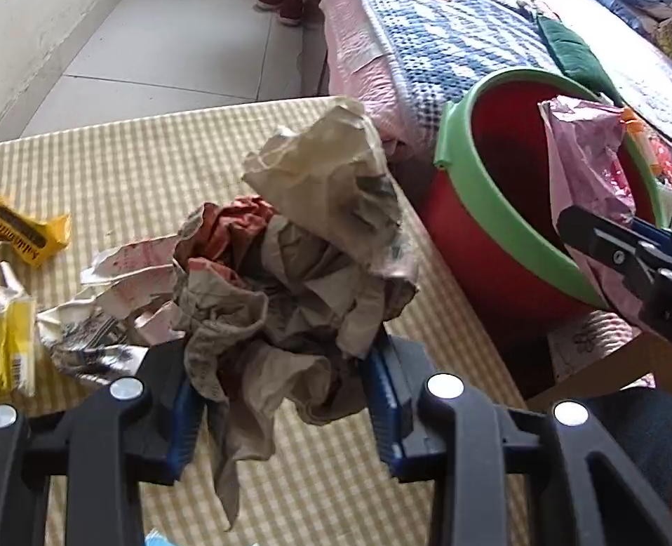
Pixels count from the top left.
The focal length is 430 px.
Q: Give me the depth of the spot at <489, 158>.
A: Approximately 45.2 cm.
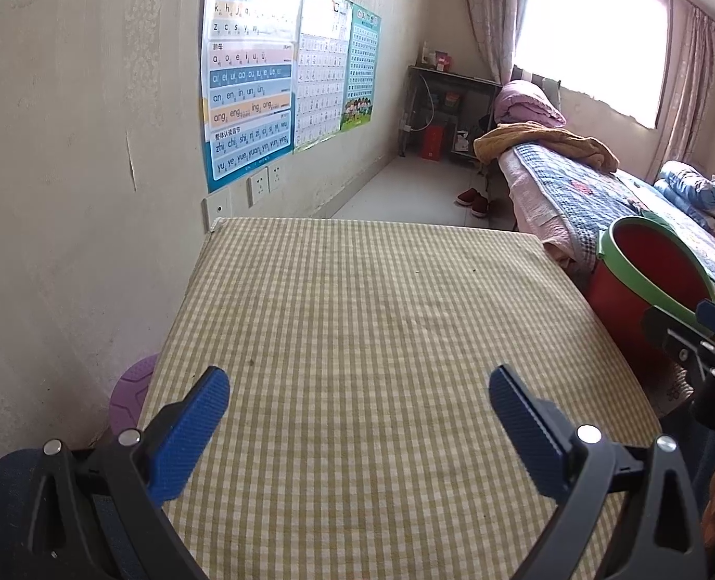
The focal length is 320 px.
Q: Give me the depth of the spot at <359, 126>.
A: Approximately 142.3 cm.
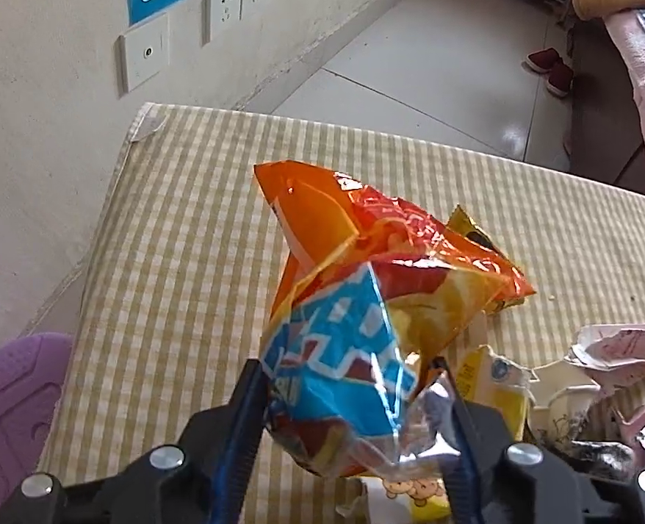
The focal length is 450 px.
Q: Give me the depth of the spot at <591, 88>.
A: Approximately 107.1 cm.
